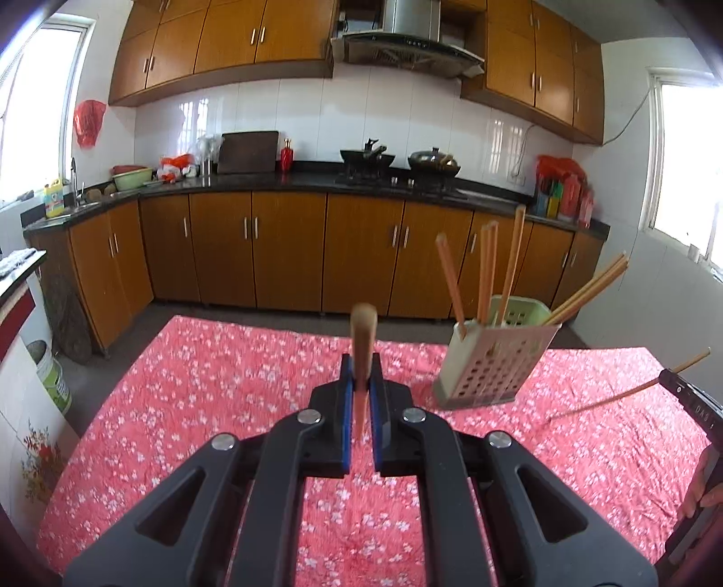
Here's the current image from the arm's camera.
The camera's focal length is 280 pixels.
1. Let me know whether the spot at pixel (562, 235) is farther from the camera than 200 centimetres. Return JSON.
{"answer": false}
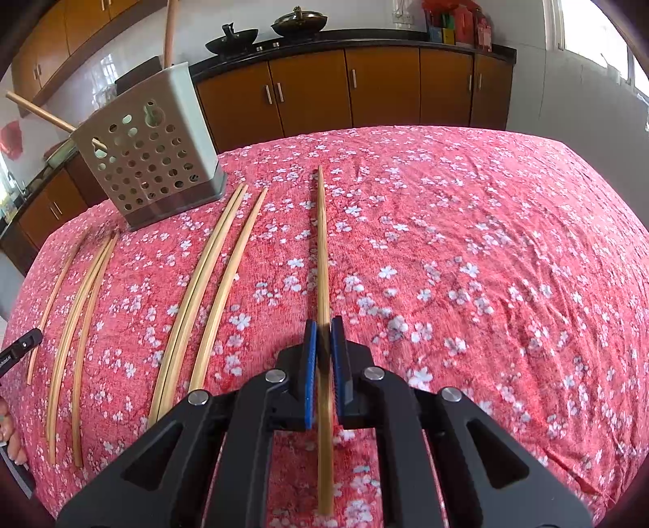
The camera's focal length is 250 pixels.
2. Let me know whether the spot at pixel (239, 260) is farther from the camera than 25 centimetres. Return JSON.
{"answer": false}
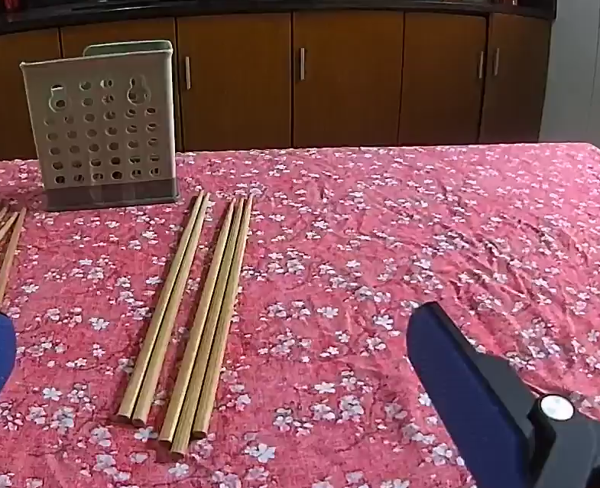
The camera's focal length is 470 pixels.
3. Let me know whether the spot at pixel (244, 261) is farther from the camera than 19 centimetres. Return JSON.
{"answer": true}
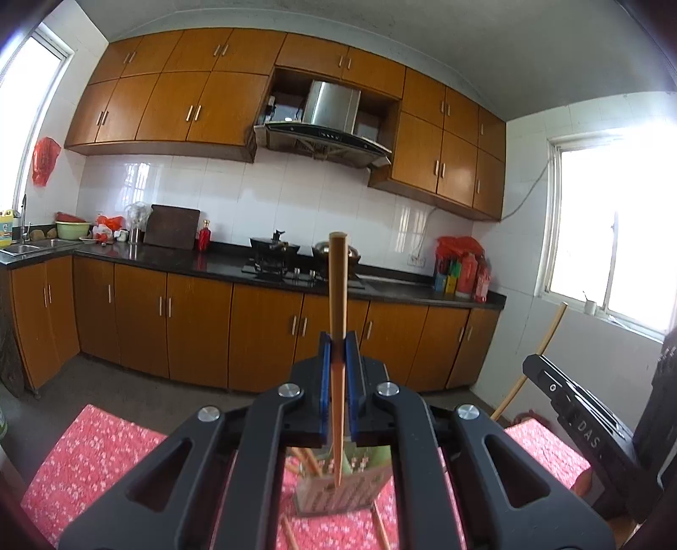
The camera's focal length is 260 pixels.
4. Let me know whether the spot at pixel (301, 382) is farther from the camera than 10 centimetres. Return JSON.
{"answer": false}
